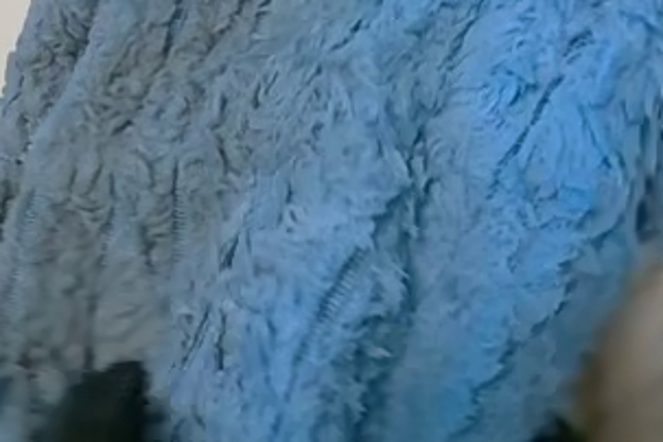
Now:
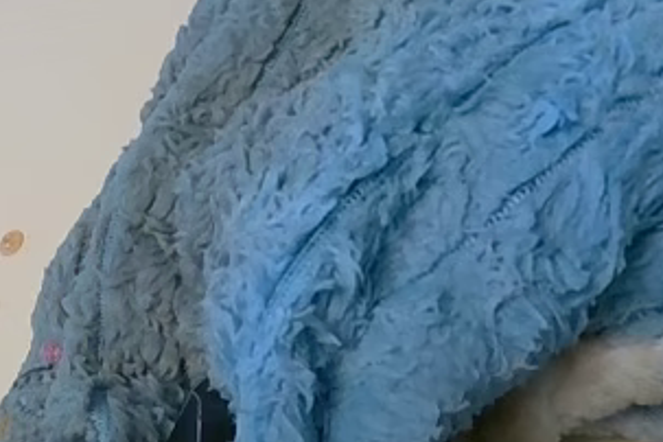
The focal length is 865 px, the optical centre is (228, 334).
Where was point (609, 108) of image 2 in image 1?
moved
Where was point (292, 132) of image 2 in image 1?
moved
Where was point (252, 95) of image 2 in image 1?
moved
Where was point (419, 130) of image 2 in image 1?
moved
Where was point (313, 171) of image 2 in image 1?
moved
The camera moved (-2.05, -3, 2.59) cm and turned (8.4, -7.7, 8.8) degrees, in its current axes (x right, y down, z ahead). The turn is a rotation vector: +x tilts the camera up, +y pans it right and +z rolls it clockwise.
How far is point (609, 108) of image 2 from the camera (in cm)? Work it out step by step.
Match in image 1: it moved, so can't triangulate
Estimated depth ≈ 9.1 cm
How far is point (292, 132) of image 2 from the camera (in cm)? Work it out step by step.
Match in image 1: it moved, so can't triangulate
Estimated depth ≈ 9.8 cm
